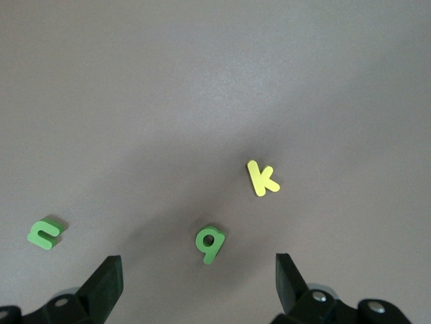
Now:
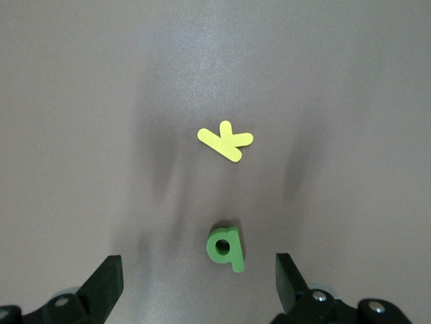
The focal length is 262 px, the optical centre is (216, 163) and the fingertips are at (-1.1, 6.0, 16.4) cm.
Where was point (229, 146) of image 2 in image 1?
[262, 184]
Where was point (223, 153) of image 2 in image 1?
[255, 185]
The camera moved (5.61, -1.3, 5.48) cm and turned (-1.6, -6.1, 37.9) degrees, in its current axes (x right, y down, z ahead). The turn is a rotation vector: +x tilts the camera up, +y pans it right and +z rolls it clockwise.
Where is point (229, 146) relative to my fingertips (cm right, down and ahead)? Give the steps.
In image 1: (262, 184)
Lens distortion: small
Corrected for the turn = (262, 184) rotated by (1.6, 6.1, -37.9) degrees = (290, 135)
Disparity in x = 290 − 229 = 61 px
Pixels from centre = 290 − 216 = 74 px
Depth = (focal length × move right − pixels from centre × move ahead) / disparity = (262 × 5.61 − 74 × 5.48) / 61 = (1469.82 − 405.52) / 61 = 1064.3 / 61 = 17.4 cm
Right of the camera = (x − centre x) × depth / focal length = (229 − 216) × 17.4 / 262 = 0.9 cm
Down from the camera = (y − centre y) × depth / focal length = (146 − 163) × 17.4 / 262 = -1.1 cm
From the fingertips = (right, down, depth) − fingertips = (0.9, -1.1, 17.4) − (-1.1, 6.0, 16.4) = (2.0, -7.1, 1.0) cm
Is that point where the fingertips would close? no
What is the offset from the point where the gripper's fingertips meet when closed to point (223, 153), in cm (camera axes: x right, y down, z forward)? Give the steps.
In image 1: (255, 185)
Lens distortion: small
Corrected for the turn = (255, 185) rotated by (1.6, 6.1, -37.9) degrees = (285, 140)
Disparity in x = 285 − 223 = 62 px
Pixels from centre = 285 − 216 = 69 px
Depth = (focal length × move right − pixels from centre × move ahead) / disparity = (262 × 5.61 − 69 × 5.48) / 62 = (1469.82 − 378.12) / 62 = 1091.7 / 62 = 17.6 cm
Right of the camera = (x − centre x) × depth / focal length = (223 − 216) × 17.6 / 262 = 0.5 cm
Down from the camera = (y − centre y) × depth / focal length = (153 − 163) × 17.6 / 262 = -0.7 cm
From the fingertips = (right, down, depth) − fingertips = (0.5, -0.7, 17.6) − (-1.1, 6.0, 16.4) = (1.6, -6.7, 1.2) cm
Is that point where the fingertips would close? no
